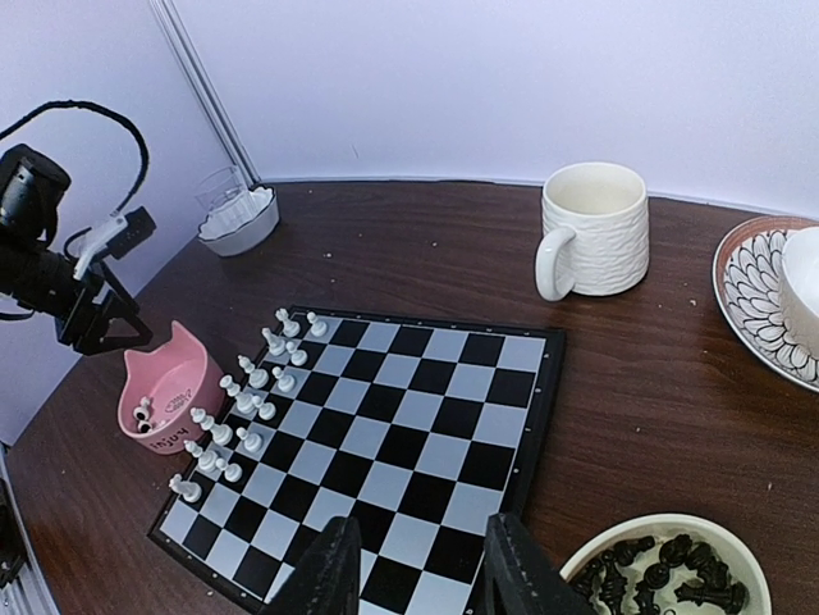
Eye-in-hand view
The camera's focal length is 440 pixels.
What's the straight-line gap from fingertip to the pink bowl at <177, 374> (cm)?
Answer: 44.6 cm.
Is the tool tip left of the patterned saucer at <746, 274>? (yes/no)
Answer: Yes.
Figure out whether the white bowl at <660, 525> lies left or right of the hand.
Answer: Right.
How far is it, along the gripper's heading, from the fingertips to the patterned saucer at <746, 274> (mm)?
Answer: 230 mm.
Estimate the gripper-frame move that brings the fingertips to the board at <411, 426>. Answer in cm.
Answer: Left by 0.6 cm; down by 11.8 cm; forward by 18.5 cm.
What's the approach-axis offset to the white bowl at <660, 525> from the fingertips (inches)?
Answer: 2.6 in.
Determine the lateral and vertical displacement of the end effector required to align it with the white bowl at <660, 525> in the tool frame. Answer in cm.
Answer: Right by 13.4 cm; down by 10.3 cm.
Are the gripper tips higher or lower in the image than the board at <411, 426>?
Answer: Lower.
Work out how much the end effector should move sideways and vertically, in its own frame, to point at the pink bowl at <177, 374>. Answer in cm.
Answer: Left by 27.6 cm; down by 16.4 cm.
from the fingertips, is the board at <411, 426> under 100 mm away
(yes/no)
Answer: No.
